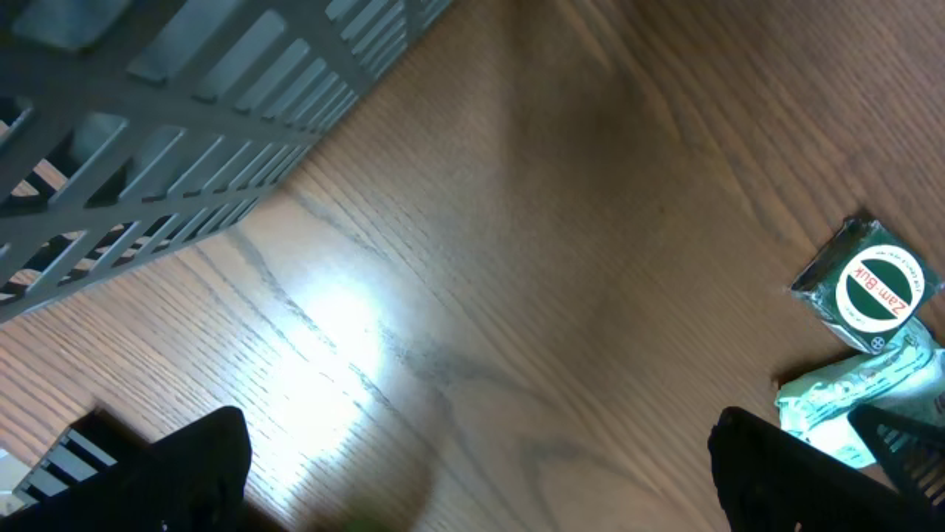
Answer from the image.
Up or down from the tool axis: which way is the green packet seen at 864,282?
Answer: Move the gripper down.
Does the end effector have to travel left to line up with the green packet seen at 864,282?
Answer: no
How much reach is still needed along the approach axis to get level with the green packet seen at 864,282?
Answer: The green packet seen at 864,282: 7.6 in.
